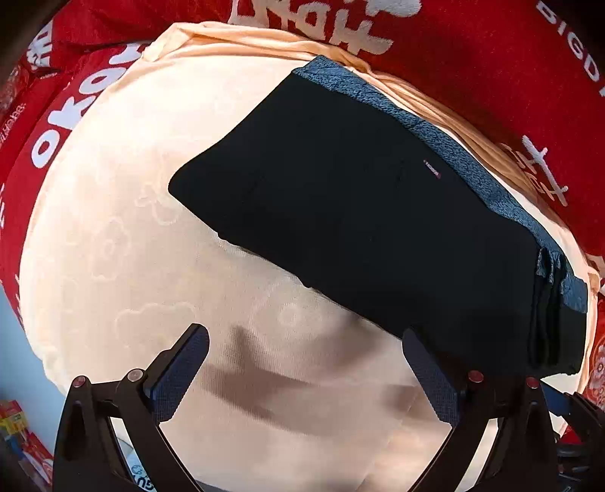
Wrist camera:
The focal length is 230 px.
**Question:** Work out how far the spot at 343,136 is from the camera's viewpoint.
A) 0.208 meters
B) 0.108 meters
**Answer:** A) 0.208 meters

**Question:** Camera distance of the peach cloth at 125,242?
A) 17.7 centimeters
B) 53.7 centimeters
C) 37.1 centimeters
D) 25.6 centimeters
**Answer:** A) 17.7 centimeters

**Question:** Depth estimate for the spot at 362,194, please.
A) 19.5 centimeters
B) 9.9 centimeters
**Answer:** A) 19.5 centimeters

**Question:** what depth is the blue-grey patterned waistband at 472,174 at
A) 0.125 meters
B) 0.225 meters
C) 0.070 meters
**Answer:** B) 0.225 meters

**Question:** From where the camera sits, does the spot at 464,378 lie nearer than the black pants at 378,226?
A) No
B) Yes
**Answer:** B) Yes

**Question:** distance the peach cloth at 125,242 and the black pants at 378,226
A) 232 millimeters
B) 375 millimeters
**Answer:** A) 232 millimeters

